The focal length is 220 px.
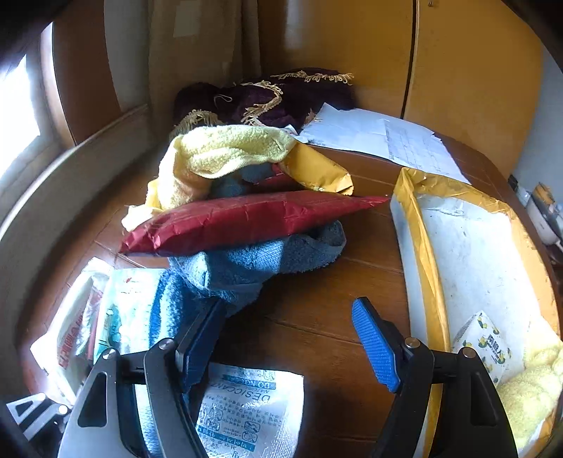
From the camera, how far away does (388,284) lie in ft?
0.495

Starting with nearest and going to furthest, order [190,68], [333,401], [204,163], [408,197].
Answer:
[333,401] → [204,163] → [408,197] → [190,68]

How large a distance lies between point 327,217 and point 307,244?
0.074 ft

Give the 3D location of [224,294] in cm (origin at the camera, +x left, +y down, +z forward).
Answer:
(3.2, 2.7, 10.7)

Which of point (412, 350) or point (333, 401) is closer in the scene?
point (412, 350)

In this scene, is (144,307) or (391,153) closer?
(144,307)

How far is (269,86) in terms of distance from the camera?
32.3cm

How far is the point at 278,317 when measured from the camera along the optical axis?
137 mm

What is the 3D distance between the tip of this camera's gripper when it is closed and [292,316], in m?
0.015

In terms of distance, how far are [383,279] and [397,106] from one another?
1.732 feet

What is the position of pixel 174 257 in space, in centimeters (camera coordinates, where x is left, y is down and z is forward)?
(5.9, 0.8, 10.3)

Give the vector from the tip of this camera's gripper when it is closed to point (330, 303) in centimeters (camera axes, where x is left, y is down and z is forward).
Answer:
(-2.9, 0.5, 1.4)

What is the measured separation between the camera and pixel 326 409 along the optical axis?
0.097 meters

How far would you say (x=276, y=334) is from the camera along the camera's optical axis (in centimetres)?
13.0

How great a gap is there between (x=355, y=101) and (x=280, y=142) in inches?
19.02

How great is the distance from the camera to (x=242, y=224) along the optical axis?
0.109 meters

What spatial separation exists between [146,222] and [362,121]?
445 millimetres

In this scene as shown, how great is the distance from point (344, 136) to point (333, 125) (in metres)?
0.053

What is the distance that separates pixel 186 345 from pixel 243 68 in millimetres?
637

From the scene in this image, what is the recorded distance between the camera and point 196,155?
12.4 cm

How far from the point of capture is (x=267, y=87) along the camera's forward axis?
326 mm

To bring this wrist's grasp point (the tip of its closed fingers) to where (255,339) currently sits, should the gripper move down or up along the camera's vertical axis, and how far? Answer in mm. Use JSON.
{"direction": "down", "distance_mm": 25}

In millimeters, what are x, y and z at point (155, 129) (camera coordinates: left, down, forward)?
(258, -221, 325)

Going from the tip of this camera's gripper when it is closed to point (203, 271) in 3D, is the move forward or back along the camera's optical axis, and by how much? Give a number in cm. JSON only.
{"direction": "back", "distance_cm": 3.1}

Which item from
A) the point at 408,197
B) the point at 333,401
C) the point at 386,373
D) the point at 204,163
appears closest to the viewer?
the point at 386,373

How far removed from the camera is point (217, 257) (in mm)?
105

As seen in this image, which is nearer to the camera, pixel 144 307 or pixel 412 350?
pixel 412 350
